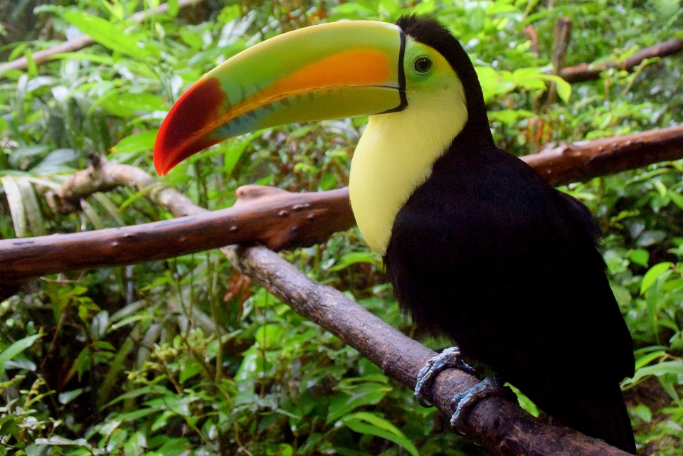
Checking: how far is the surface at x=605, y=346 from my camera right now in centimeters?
43.1 centimeters
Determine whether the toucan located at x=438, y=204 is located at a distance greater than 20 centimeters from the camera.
yes
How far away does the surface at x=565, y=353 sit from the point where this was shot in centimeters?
42.6 centimeters
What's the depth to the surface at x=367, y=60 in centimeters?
42.6 centimeters
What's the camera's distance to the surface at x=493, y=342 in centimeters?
42.6 centimeters
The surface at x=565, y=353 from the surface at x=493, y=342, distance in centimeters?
3.9 centimeters
